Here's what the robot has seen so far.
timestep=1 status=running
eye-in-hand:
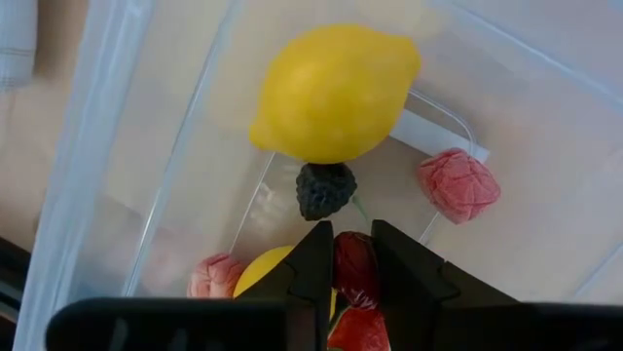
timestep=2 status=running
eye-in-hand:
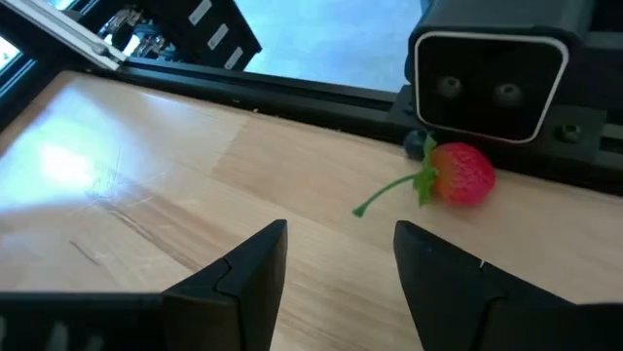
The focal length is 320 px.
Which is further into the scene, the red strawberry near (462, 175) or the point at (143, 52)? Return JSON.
{"value": "point at (143, 52)"}
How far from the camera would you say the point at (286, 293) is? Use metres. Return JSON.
{"value_m": 0.133}
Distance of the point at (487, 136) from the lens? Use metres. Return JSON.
{"value_m": 0.119}
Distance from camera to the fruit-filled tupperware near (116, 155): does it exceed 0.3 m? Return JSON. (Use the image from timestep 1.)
{"value": false}
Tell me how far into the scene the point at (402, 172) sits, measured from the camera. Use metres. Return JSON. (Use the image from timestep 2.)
{"value_m": 0.142}
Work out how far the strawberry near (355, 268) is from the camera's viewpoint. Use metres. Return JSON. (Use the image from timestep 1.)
{"value_m": 0.088}
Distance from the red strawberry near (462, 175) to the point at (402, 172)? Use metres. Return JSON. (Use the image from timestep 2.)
{"value_m": 0.031}
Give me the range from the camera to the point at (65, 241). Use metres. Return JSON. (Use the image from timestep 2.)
{"value_m": 0.203}
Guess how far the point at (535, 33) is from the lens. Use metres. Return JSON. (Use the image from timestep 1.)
{"value_m": 0.119}
